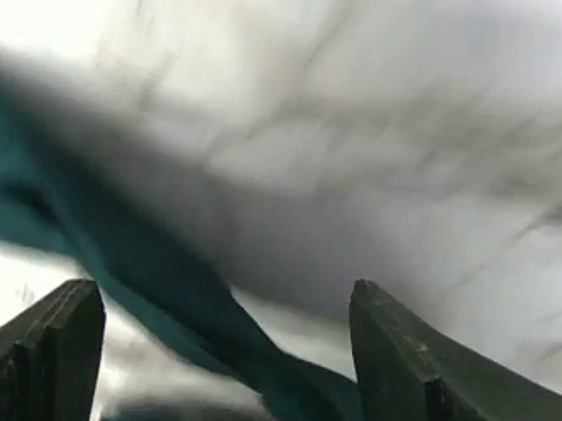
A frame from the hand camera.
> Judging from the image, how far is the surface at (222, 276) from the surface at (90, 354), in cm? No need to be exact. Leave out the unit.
8
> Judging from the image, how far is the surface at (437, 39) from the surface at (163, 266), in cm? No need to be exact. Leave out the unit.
10
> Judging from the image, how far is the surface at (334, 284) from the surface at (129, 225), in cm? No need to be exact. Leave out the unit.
6
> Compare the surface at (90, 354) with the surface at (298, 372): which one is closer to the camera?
surface at (90, 354)
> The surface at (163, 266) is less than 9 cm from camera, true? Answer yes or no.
No
